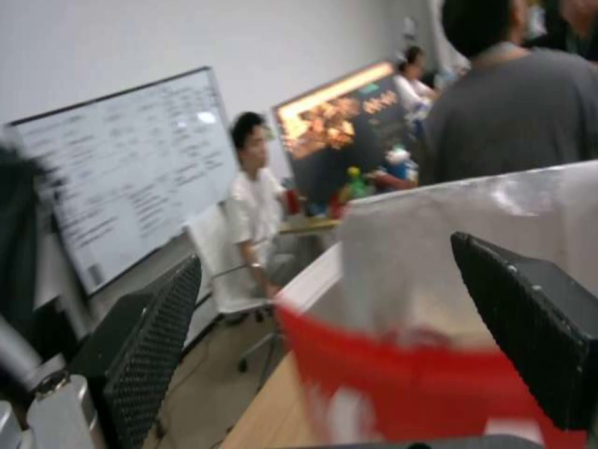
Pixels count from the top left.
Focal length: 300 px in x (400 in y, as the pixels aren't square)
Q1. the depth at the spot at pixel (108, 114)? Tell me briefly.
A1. 2.11 m from the camera.

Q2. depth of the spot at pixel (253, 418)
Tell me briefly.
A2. Looks like 0.64 m.

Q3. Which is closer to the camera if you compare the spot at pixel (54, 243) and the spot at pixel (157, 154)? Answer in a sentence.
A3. That's the spot at pixel (54, 243).

